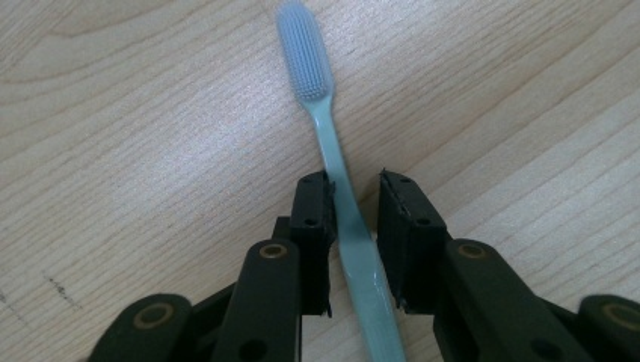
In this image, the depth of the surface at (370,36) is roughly 10 centimetres.
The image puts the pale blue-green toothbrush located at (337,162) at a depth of 11 centimetres.
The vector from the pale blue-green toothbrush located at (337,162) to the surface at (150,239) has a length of 7 centimetres.
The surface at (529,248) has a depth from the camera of 11 centimetres.
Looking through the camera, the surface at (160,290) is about 12 centimetres away.
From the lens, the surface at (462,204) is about 11 centimetres away.
